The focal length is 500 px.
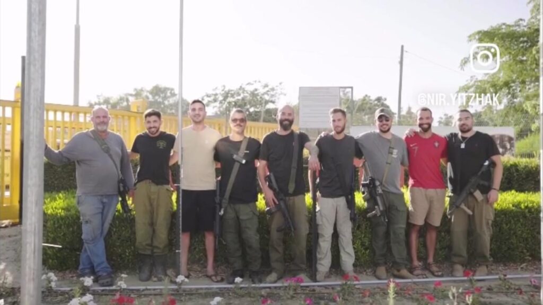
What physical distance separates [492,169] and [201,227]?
330cm

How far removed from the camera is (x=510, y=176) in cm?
1002

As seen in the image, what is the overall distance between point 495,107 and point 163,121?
50.1 feet

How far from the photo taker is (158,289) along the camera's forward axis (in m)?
5.05

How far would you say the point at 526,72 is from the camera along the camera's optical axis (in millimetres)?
19781

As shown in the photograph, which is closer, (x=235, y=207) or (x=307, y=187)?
(x=235, y=207)

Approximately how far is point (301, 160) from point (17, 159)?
18.7 feet

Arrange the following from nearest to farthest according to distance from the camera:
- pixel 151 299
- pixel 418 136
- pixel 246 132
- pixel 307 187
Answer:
1. pixel 151 299
2. pixel 418 136
3. pixel 307 187
4. pixel 246 132

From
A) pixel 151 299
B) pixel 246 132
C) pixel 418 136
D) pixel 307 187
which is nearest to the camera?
pixel 151 299

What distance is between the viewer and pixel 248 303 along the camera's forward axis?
4.67 metres

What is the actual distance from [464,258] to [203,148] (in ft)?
10.4

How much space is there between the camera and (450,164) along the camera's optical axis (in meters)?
5.67

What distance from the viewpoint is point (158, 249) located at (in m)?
5.41

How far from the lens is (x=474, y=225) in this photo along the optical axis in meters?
5.59

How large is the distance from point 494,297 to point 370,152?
188 cm

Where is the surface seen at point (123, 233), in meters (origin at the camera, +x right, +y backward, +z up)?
(-1.69, -5.69, -0.93)

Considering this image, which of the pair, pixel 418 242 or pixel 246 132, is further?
pixel 246 132

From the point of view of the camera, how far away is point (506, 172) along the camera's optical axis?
9969mm

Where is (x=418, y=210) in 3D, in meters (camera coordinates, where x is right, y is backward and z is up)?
(1.64, -5.58, -0.65)

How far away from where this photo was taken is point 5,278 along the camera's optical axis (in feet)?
16.5

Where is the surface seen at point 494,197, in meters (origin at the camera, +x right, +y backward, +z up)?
(2.44, -5.45, -0.49)

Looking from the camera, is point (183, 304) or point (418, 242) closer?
point (183, 304)

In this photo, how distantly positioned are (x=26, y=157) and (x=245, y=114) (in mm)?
2434
